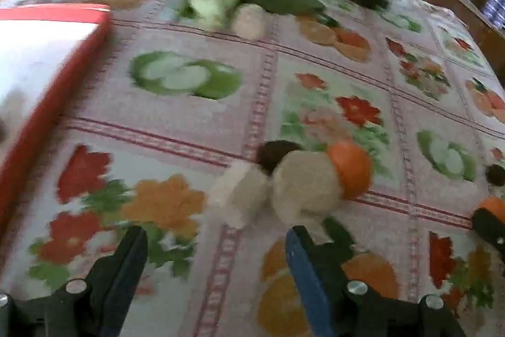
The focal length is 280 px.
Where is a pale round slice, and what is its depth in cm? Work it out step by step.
Pixel: (187, 78)
Edge pixels: (160, 83), (210, 75)
Span in pixels = √((210 - 160)² + (83 - 75)²) = 51 px
Actual span ≈ 3.7 cm
Depth = focal length × actual span / span in pixels = 280 × 3.7 / 51 = 20.3 cm
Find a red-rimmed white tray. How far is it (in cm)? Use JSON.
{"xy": [19, 62], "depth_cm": 19.9}
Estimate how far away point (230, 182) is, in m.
0.134
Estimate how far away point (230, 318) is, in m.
0.120
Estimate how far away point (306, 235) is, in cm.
10.4
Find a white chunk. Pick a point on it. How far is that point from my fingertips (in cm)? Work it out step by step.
Where the fingertips would meet: at (215, 231), depth ≈ 13.1 cm
White chunk: at (236, 196), depth ≈ 13.0 cm
Ahead = object depth - fingertip depth = 13.0 - 13.1 = -0.1 cm
Right of the fingertips ≈ 1.0 cm
Down from the fingertips ≈ -1.7 cm
Straight-line distance = √(ahead² + right² + down²) = √((-0.1)² + 1.0² + (-1.7)²) = 2.0 cm
